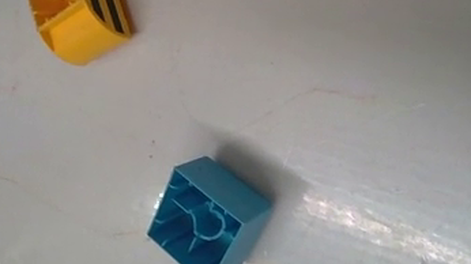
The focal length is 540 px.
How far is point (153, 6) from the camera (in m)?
0.209
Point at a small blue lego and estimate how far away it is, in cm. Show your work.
Position in the image: (208, 221)
Edge pixels: (163, 189), (249, 252)
Size in the image = √((249 - 163)² + (252 - 189)²) = 107 px
Actual size ≈ 3.7 cm
Distance from the camera = focal length · actual size / size in the image = 540 · 3.7 / 107 = 18.7 cm
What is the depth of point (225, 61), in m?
0.193
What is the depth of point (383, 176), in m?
0.163
